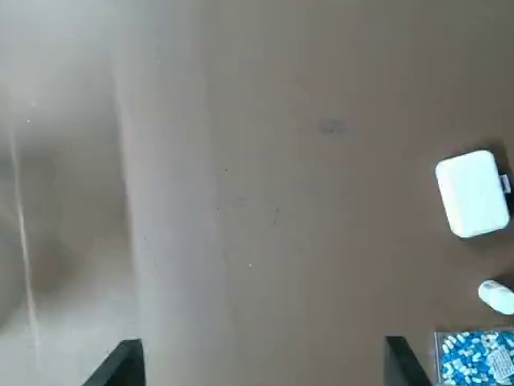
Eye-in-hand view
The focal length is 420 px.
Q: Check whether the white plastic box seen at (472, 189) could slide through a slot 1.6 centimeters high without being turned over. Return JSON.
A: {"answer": false}
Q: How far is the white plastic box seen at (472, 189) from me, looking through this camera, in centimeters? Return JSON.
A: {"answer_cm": 54.7}
